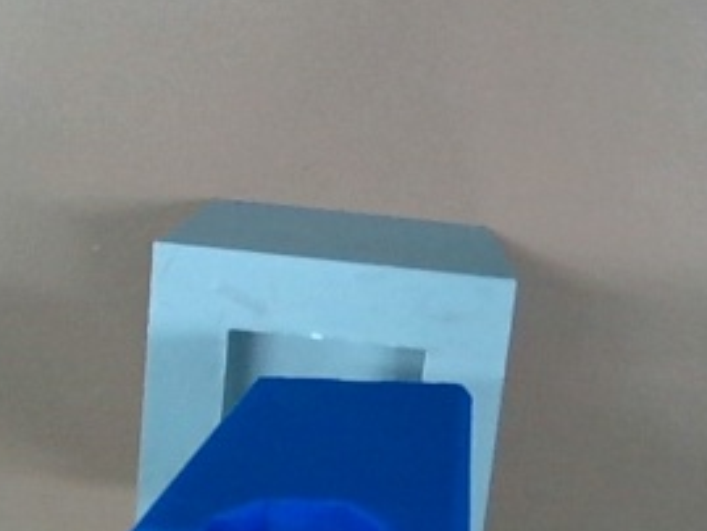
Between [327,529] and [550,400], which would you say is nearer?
[327,529]

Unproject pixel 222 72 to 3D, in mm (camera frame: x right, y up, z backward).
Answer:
(-41, 61, -320)

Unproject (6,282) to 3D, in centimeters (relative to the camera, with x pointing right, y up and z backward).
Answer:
(-11.3, -0.5, -33.5)

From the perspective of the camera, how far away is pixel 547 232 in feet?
1.07

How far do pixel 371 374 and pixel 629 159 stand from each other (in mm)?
120

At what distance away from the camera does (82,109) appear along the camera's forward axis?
12.72 inches

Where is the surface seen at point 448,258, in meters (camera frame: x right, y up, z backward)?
(0.025, 0.002, -0.270)

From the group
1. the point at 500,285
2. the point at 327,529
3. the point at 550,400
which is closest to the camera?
the point at 327,529

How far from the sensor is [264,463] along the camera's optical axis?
0.515ft

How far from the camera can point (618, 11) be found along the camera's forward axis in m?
0.31

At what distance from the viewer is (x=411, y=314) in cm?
25.3

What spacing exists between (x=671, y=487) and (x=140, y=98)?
21.8 cm

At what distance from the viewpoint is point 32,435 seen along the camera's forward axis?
1.130 ft

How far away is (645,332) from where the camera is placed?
0.33 metres

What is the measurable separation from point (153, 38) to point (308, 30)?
49 millimetres

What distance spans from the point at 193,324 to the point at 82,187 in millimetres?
98

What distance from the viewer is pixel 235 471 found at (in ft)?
0.50

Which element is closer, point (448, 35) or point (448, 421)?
point (448, 421)

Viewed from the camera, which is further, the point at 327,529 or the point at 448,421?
the point at 448,421

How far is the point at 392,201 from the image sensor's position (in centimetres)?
32.6

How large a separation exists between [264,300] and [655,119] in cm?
14.7

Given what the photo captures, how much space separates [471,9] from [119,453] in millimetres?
187

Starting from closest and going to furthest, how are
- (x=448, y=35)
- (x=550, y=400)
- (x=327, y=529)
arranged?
(x=327, y=529) → (x=448, y=35) → (x=550, y=400)
